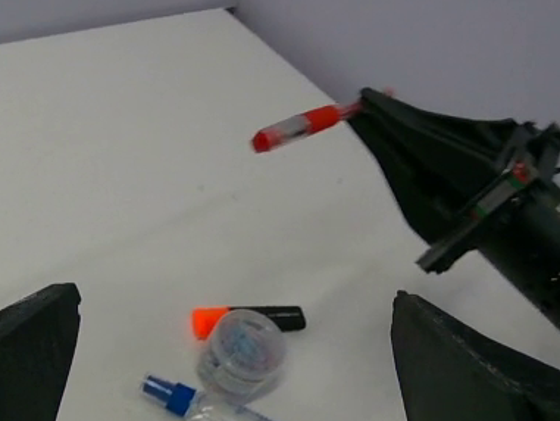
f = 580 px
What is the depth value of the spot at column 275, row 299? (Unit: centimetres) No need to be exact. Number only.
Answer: 55
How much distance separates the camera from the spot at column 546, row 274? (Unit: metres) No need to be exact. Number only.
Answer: 0.31
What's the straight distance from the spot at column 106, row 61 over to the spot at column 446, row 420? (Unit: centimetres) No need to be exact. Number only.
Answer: 70
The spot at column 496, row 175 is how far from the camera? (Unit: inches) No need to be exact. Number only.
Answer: 11
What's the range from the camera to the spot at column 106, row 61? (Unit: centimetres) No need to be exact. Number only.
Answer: 72
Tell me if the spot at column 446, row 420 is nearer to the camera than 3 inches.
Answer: No.
